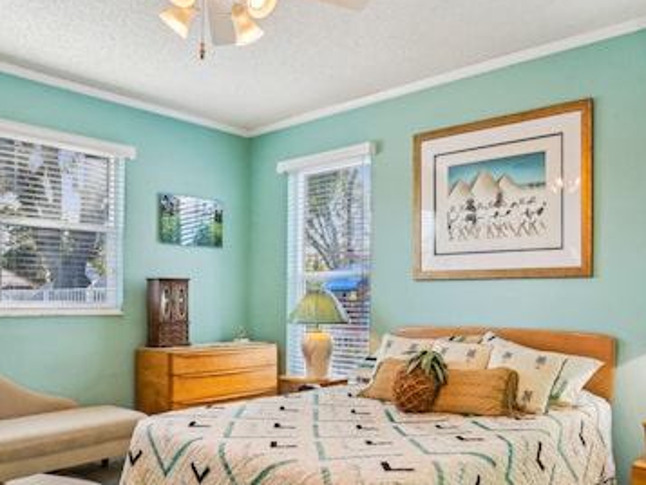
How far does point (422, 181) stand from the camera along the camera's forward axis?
4.12m

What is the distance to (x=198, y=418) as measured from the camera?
8.31ft

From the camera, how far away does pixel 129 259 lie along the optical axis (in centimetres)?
454

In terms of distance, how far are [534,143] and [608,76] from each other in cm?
53

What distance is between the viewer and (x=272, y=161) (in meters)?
5.26

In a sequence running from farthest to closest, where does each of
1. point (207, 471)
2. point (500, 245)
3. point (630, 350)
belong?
point (500, 245)
point (630, 350)
point (207, 471)

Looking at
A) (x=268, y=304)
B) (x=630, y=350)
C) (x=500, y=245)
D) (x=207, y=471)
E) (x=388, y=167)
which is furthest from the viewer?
(x=268, y=304)

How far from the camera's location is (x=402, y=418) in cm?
268

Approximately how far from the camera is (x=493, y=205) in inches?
147

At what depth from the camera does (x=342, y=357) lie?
4.57m

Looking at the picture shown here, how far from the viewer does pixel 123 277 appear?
449 cm

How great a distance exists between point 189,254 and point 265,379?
122 cm

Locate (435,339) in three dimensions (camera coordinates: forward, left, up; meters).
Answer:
(3.73, -0.73, -0.63)

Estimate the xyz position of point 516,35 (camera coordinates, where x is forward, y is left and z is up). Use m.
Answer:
(3.43, -1.12, 1.18)

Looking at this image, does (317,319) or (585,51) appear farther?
(317,319)

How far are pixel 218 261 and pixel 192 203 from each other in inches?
21.3

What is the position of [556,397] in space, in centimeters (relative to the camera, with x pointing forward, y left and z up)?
(287, -119, -79)

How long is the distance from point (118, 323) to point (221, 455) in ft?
8.61

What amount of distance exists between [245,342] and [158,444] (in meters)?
2.47

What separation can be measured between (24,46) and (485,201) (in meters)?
2.99

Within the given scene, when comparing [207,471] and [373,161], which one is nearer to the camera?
[207,471]

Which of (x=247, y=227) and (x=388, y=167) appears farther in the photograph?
(x=247, y=227)

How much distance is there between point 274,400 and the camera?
9.75 ft
